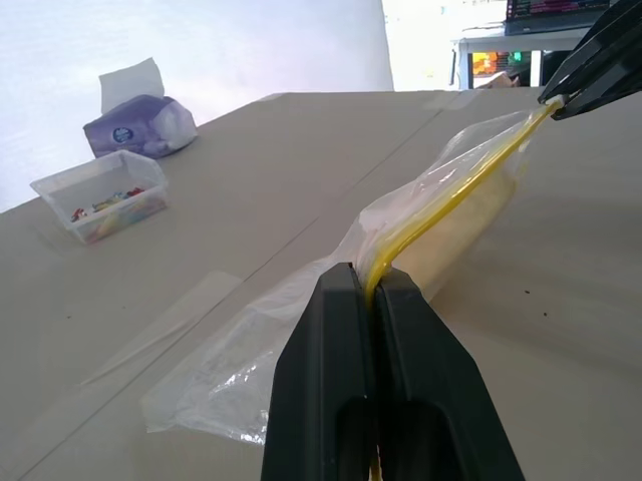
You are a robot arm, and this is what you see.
- Which is the more faraway one, the surface at (125, 256) or the surface at (114, 395)?
- The farther one is the surface at (125, 256).
- Camera distance of the surface at (396, 275), in centimeters?
- Close to 8.3 cm.
- Please report the distance between the lens and the surface at (316, 231). I need it in centimeters.
- Estimated at 34.6 cm.
- What is the Euclidean distance between the surface at (426, 328) and the surface at (463, 113), in centimeters?
- About 53.1 cm apart.
- depth of the surface at (463, 113)
I need it in centimeters.
- 53.2 cm, roughly.
- At what distance from the camera does the surface at (363, 164) appear, in centimeters?
- The depth is 44.8 cm.
